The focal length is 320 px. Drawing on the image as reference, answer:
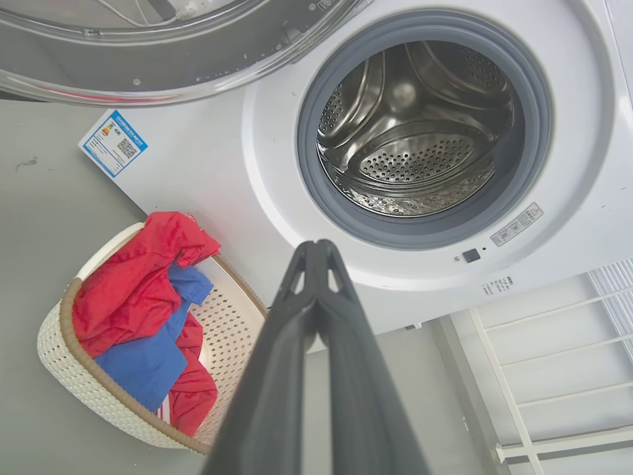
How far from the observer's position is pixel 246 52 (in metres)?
0.260

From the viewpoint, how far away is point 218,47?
264 millimetres

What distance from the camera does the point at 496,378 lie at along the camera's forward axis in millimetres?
1969

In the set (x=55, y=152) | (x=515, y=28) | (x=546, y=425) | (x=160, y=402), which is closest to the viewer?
(x=515, y=28)

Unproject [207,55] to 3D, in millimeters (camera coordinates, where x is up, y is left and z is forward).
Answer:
(151, 91, 264)

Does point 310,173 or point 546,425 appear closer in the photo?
point 310,173

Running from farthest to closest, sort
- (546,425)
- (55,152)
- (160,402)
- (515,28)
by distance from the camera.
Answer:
1. (546,425)
2. (55,152)
3. (160,402)
4. (515,28)

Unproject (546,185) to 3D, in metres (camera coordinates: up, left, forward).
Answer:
(0.073, -0.321, 0.429)

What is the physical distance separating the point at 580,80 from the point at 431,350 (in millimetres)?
1459

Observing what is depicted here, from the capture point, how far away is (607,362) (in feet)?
5.557

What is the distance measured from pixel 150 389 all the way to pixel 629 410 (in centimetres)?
239.9

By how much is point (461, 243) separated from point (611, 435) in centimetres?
206.7

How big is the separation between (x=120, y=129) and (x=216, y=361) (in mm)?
415

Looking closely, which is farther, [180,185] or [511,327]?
[511,327]

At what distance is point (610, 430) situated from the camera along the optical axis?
1.651 m

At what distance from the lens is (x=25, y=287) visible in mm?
434

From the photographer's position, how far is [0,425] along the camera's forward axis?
367 mm

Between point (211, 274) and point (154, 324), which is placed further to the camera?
point (211, 274)

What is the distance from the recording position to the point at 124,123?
0.499 m

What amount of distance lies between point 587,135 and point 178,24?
0.475 m

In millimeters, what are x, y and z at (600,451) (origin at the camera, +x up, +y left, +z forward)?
(-1218, -1603, 1694)

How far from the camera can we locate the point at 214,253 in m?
0.529

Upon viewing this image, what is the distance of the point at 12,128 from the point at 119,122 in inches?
6.60
